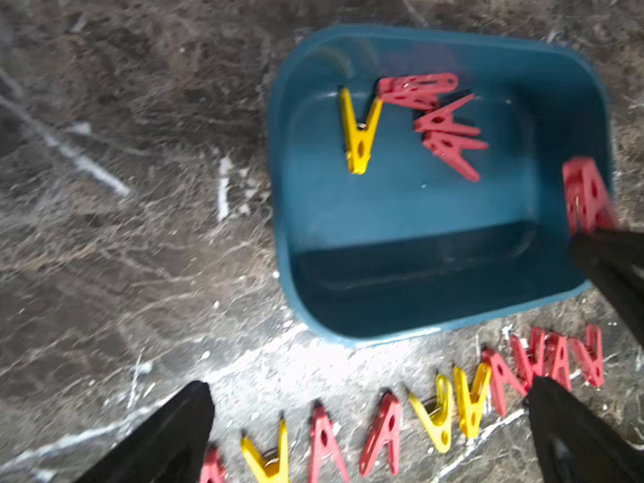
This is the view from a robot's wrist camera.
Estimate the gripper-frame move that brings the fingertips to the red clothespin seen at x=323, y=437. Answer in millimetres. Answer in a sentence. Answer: In the end effector's own frame, reaching the red clothespin seen at x=323, y=437 takes a move of 30 mm left, 155 mm down and 77 mm forward.
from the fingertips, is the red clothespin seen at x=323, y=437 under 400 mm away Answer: Yes
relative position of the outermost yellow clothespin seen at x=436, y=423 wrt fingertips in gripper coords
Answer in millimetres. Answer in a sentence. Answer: It's 57 mm right, 174 mm down and 98 mm forward.
